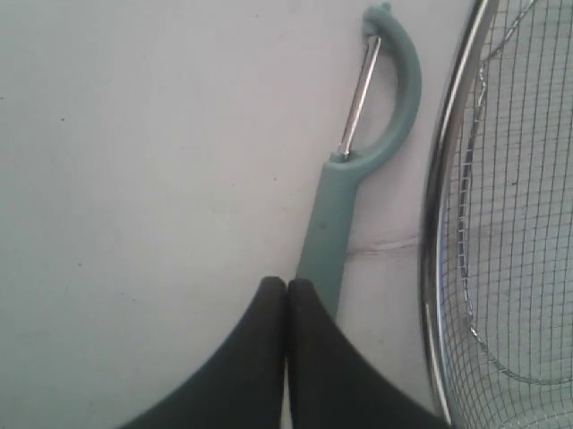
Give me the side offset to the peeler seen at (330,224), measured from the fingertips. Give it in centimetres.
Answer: Probably 1.9 cm to the right.
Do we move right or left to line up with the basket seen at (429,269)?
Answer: The basket seen at (429,269)? right.
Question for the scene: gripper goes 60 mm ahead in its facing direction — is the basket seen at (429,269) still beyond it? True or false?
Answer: false
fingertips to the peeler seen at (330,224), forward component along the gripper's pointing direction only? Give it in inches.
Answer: Approx. 3.0 in.
